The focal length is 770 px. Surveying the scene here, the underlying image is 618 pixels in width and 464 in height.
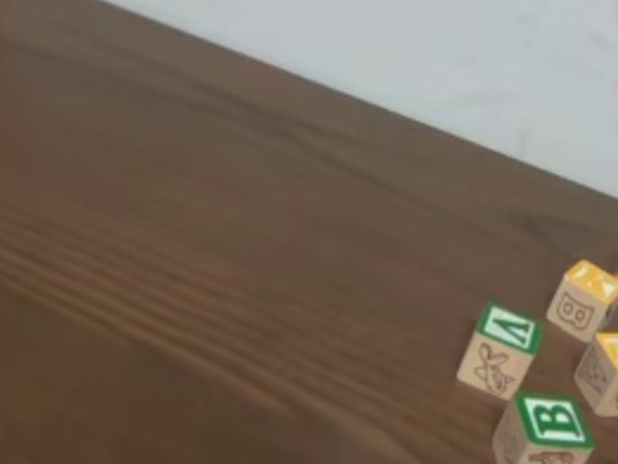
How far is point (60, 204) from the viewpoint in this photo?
427 millimetres

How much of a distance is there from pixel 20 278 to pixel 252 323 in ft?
0.344

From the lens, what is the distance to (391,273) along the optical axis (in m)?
0.434

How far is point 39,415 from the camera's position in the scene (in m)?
0.307

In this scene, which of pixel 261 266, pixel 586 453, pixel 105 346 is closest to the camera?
pixel 586 453

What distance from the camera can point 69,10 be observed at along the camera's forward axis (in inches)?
25.84

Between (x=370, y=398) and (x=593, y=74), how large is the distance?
0.343m

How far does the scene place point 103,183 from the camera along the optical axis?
45.1 centimetres

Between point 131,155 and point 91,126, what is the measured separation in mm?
38

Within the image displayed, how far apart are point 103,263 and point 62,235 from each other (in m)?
0.028

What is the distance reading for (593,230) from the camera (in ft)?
1.741

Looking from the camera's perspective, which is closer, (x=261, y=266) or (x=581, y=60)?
(x=261, y=266)

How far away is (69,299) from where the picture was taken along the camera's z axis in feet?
1.200

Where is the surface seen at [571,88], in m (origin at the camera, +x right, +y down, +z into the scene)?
(0.202, -0.111, 0.570)

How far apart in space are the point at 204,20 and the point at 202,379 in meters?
0.410

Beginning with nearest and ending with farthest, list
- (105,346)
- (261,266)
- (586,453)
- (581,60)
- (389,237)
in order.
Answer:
(586,453), (105,346), (261,266), (389,237), (581,60)

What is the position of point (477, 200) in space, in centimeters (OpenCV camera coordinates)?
(11.8, -2.3, 53.0)

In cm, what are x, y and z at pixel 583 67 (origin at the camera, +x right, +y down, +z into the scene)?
(20.8, -12.5, 56.0)

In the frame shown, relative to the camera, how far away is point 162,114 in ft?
1.760

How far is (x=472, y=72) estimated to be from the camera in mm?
596

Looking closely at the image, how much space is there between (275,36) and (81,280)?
33.6cm

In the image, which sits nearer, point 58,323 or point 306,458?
point 306,458

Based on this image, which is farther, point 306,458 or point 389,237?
point 389,237
